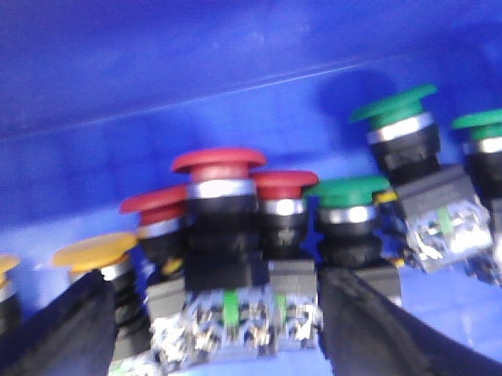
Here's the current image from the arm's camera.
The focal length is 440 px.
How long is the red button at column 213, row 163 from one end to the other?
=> 36 millimeters end to end.
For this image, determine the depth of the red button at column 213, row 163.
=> The depth is 168 millimeters.
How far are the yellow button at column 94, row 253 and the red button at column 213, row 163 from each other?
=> My estimate is 62 millimeters.
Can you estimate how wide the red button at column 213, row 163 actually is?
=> I'd say 12 millimeters.
